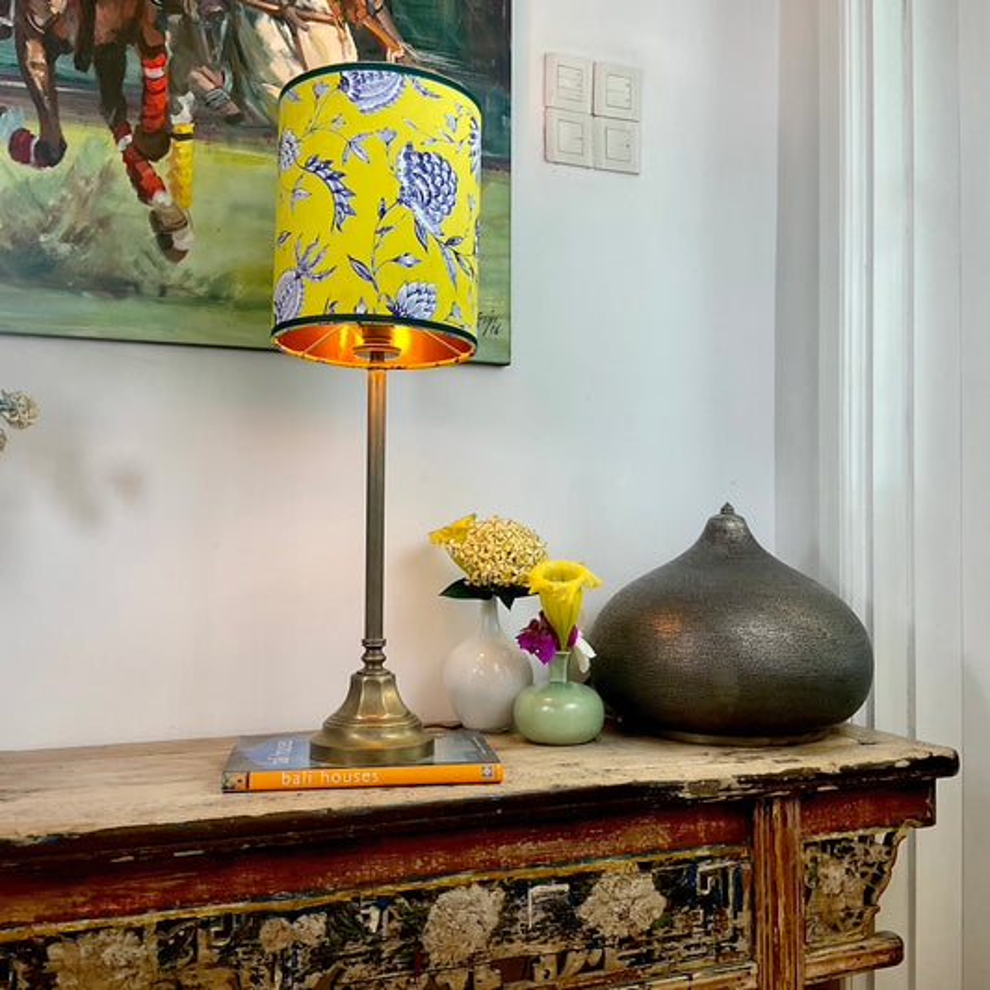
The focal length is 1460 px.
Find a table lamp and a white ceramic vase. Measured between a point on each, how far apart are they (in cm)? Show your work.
Table lamp: pixel (377, 298), depth ≈ 156.3 cm
White ceramic vase: pixel (487, 675), depth ≈ 180.8 cm
Gap across the image ≈ 45.0 cm
Depth gap = 180.8 - 156.3 = 24.5 cm
Straight-line distance = sqrt(gap across the image^2 + depth gap^2) = sqrt(45.0^2 + 24.5^2) = 51.2 cm
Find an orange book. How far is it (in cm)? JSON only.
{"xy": [307, 773], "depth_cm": 153.3}
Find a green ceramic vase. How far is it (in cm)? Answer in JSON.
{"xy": [560, 708], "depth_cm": 171.8}
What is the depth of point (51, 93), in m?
1.795
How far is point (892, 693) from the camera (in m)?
1.944
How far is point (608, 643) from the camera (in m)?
1.800
